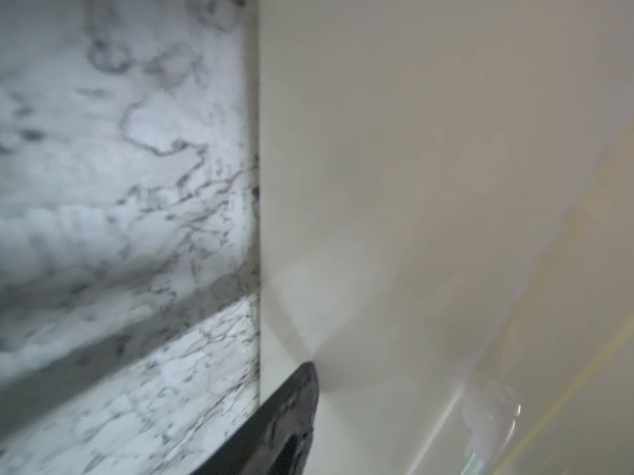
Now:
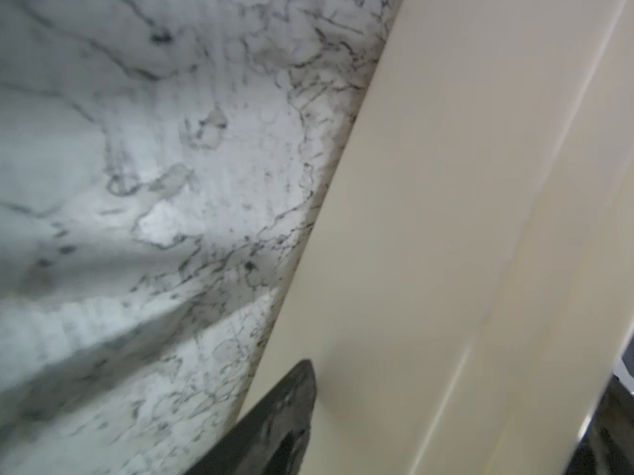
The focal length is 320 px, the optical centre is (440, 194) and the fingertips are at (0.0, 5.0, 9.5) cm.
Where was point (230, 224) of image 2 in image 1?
[238, 139]
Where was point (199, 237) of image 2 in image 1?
[203, 147]
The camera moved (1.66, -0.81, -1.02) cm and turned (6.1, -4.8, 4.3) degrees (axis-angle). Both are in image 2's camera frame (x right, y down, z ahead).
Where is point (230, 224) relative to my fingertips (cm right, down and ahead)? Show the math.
In image 1: (238, 139)
Lens distortion: small
Without the rotation = (238, 139) rotated by (-6.1, 4.8, -4.3) degrees = (273, 189)
Disparity in x = 273 − 230 = 43 px
Pixels from centre = 273 − 440 = -167 px
Depth = (focal length × move right − pixels from centre × move ahead) ÷ disparity = (320 × 1.66 − (-167) × (-1.02)) ÷ 43 = (531.2 − 170.34) ÷ 43 = 360.86 ÷ 43 = 8.4 cm
Right of the camera = (x − centre x) × depth ÷ focal length = (230 − 440) × 8.4 ÷ 320 = -5.5 cm
Down from the camera = (y − centre y) × depth ÷ focal length = (224 − 194) × 8.4 ÷ 320 = 0.8 cm
From the fingertips = (right, down, depth) − fingertips = (-5.5, 0.8, 8.4) − (0.0, 5.0, 9.5) = (-5.5, -4.2, -1.1) cm
Between the fingers? no
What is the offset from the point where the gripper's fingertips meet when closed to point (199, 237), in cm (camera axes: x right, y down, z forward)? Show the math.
In image 1: (203, 147)
Lens distortion: small
Without the rotation = (203, 147) rotated by (-6.1, 4.8, -4.3) degrees = (242, 199)
Disparity in x = 242 − 199 = 43 px
Pixels from centre = 242 − 440 = -198 px
Depth = (focal length × move right − pixels from centre × move ahead) ÷ disparity = (320 × 1.66 − (-198) × (-1.02)) ÷ 43 = (531.2 − 201.96) ÷ 43 = 329.24 ÷ 43 = 7.7 cm
Right of the camera = (x − centre x) × depth ÷ focal length = (199 − 440) × 7.7 ÷ 320 = -5.8 cm
Down from the camera = (y − centre y) × depth ÷ focal length = (237 − 194) × 7.7 ÷ 320 = 1.0 cm
From the fingertips = (right, down, depth) − fingertips = (-5.8, 1.0, 7.7) − (0.0, 5.0, 9.5) = (-5.8, -4.0, -1.8) cm
Between the fingers? no
